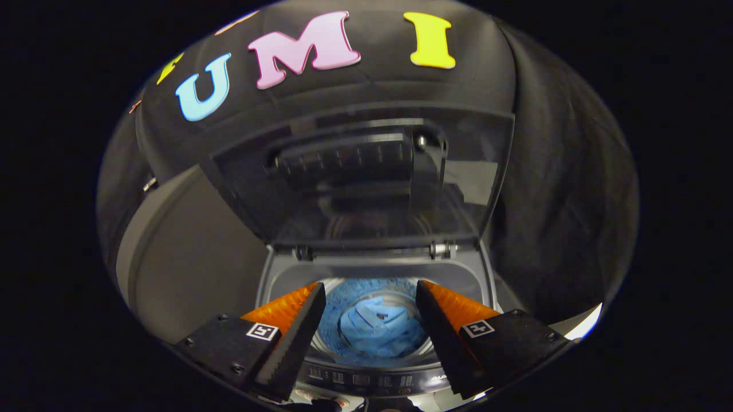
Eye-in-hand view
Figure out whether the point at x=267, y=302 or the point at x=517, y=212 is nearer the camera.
The closer one is the point at x=267, y=302.
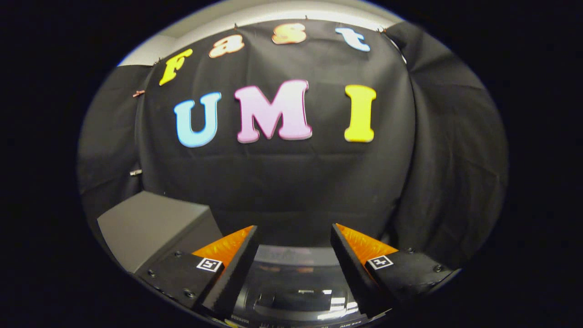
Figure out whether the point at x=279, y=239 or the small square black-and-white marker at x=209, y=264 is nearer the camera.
The closer one is the small square black-and-white marker at x=209, y=264.
